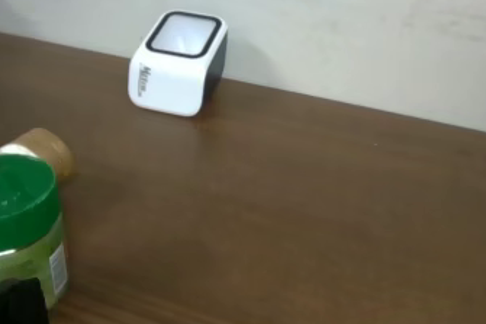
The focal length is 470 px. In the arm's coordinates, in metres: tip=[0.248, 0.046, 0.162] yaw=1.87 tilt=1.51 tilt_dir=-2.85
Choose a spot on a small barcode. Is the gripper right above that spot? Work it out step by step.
Small barcode: at (58, 260)
Where the gripper would land: below the picture
Error right in the picture ≈ -0.111 m
Error up in the picture ≈ 0.147 m
Picture right, in the arm's axes = (cos(yaw), sin(yaw)) = (cos(1.87), sin(1.87)) = (-0.295, 0.956)
Picture up, in the arm's axes = (-sin(yaw), cos(yaw)) = (-0.956, -0.295)
Move = error right * picture right + error up * picture up = -0.111 * (-0.295, 0.956) + 0.147 * (-0.956, -0.295) = (-0.108, -0.149) m
Goal = tip + move = (0.248, 0.046) + (-0.108, -0.149) = (0.140, -0.103) m
Distance to move = sqrt((-0.108)^2 + (-0.149)^2) = 0.184 m
Lined up (within 0.02 m)? 0.184 >= 0.02, so no
